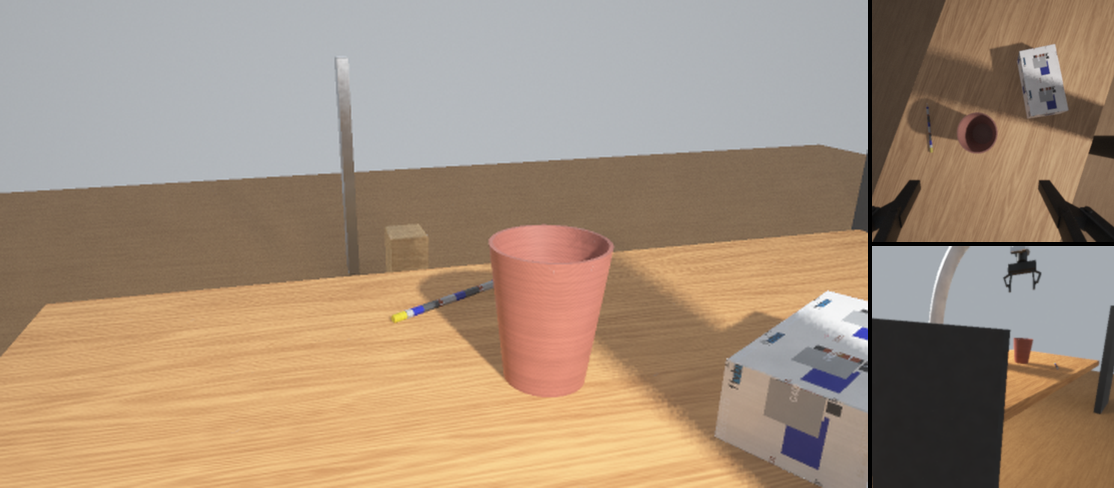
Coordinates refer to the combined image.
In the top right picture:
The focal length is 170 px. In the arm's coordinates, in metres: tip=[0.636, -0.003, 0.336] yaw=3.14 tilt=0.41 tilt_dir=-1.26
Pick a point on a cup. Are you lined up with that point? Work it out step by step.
Cup: at (977, 132)
Spot straight below the gripper: (995, 151)
Gap right in the picture ≈ -0.049 m
Gap up in the picture ≈ 0.053 m
Picture right, in the arm's axes = (cos(yaw), sin(yaw)) = (cos(3.14), sin(3.14)) = (-1.000, 0.002)
Picture up, in the arm's axes = (-sin(yaw), cos(yaw)) = (-0.002, -1.000)
Move = gap right × picture right + gap up × picture up = -0.049 × (-1.000, 0.002) + 0.053 × (-0.002, -1.000) = (0.049, -0.053) m
Target = tip + move = (0.636, -0.003) + (0.049, -0.053) = (0.685, -0.056) m
Length of the move = √(0.049² + (-0.053)²) = 0.072 m
Lined up (within 0.02 m)? 0.072 ≥ 0.02, so no
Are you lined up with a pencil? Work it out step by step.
Pencil: at (929, 129)
Spot straight below the gripper: (995, 151)
Gap right in the picture ≈ -0.188 m
Gap up in the picture ≈ 0.064 m
Picture right, in the arm's axes = (cos(yaw), sin(yaw)) = (cos(3.14), sin(3.14)) = (-1.000, 0.002)
Picture up, in the arm's axes = (-sin(yaw), cos(yaw)) = (-0.002, -1.000)
Move = gap right × picture right + gap up × picture up = -0.188 × (-1.000, 0.002) + 0.064 × (-0.002, -1.000) = (0.188, -0.064) m
Target = tip + move = (0.636, -0.003) + (0.188, -0.064) = (0.824, -0.067) m
Length of the move = √(0.188² + (-0.064)²) = 0.199 m
Lined up (within 0.02 m)? 0.199 ≥ 0.02, so no
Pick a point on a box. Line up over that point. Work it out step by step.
Box: at (1041, 82)
Spot straight below the gripper: (995, 151)
Gap right in the picture ≈ 0.116 m
Gap up in the picture ≈ 0.171 m
Picture right, in the arm's axes = (cos(yaw), sin(yaw)) = (cos(3.14), sin(3.14)) = (-1.000, 0.002)
Picture up, in the arm's axes = (-sin(yaw), cos(yaw)) = (-0.002, -1.000)
Move = gap right × picture right + gap up × picture up = 0.116 × (-1.000, 0.002) + 0.171 × (-0.002, -1.000) = (-0.116, -0.171) m
Target = tip + move = (0.636, -0.003) + (-0.116, -0.171) = (0.520, -0.174) m
Length of the move = √((-0.116)² + (-0.171)²) = 0.207 m
Lined up to begin with (within 0.02 m)? 0.207 ≥ 0.02, so no
